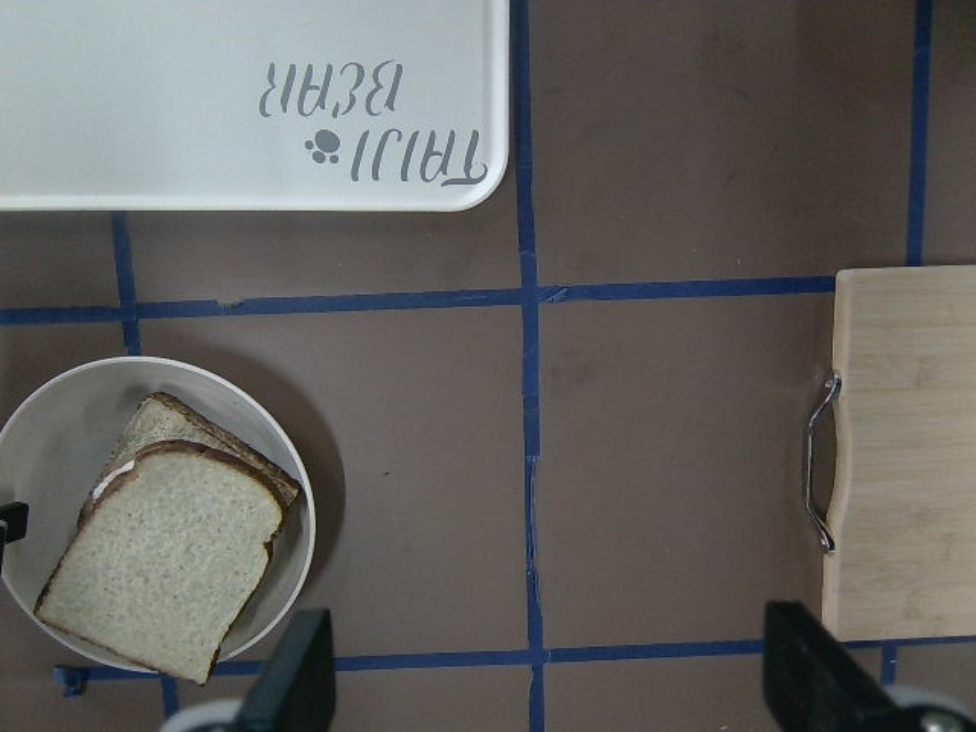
The axial distance from the jaws to the plate seen at (58,438) is 275 mm.
The lateral offset of the plate seen at (58,438) from the gripper fingertips is 280 mm to the left.
